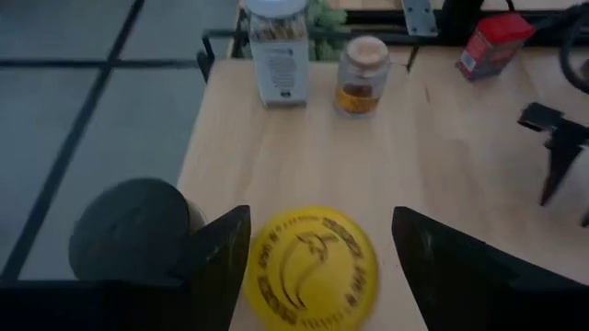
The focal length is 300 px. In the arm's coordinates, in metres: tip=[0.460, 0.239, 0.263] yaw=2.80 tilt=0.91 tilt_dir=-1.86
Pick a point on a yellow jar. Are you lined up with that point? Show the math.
Yellow jar: pixel (311, 267)
Spot straight below the gripper: (323, 220)
Gap right in the image ≈ -0.004 m
Gap up in the image ≈ -0.018 m
Image right, in the arm's axes = (cos(yaw), sin(yaw)) = (cos(2.80), sin(2.80)) = (-0.942, 0.335)
Image up, in the arm's axes = (-sin(yaw), cos(yaw)) = (-0.335, -0.942)
Move = gap right · image right + gap up · image up = -0.004 · (-0.942, 0.335) + (-0.018) · (-0.335, -0.942) = (0.010, 0.016) m
Target = tip + move = (0.460, 0.239) + (0.010, 0.016) = (0.470, 0.255) m
Distance to move = √(0.010² + 0.016²) = 0.019 m
Lined up (within 0.02 m)? 0.019 < 0.02, so yes
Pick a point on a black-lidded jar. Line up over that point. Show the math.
Black-lidded jar: pixel (129, 229)
Spot straight below the gripper: (323, 220)
Gap right in the image ≈ -0.067 m
Gap up in the image ≈ -0.006 m
Image right, in the arm's axes = (cos(yaw), sin(yaw)) = (cos(2.80), sin(2.80)) = (-0.942, 0.335)
Image up, in the arm's axes = (-sin(yaw), cos(yaw)) = (-0.335, -0.942)
Move = gap right · image right + gap up · image up = -0.067 · (-0.942, 0.335) + (-0.006) · (-0.335, -0.942) = (0.065, -0.017) m
Target = tip + move = (0.460, 0.239) + (0.065, -0.017) = (0.525, 0.222) m
Distance to move = √(0.065² + (-0.017)²) = 0.067 m
Lined up before the move (within 0.02 m)? 0.067 ≥ 0.02, so no
